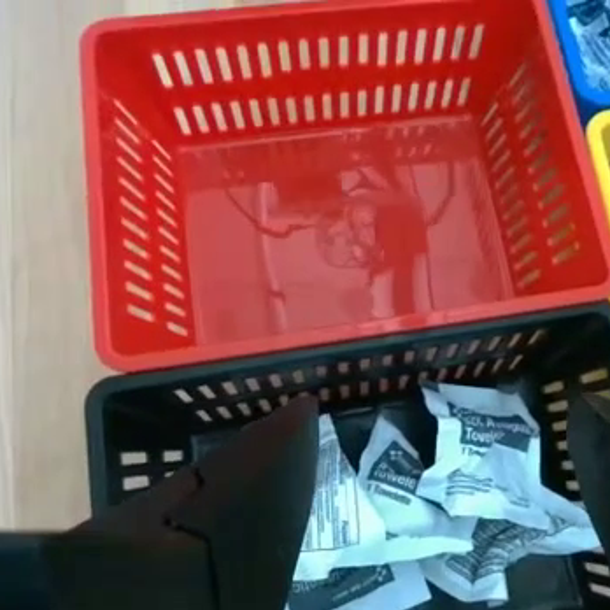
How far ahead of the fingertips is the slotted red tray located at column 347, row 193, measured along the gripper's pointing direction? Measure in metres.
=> 0.136 metres
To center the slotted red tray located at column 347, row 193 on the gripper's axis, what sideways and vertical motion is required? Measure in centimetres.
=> Left by 2.6 centimetres / up by 2.3 centimetres
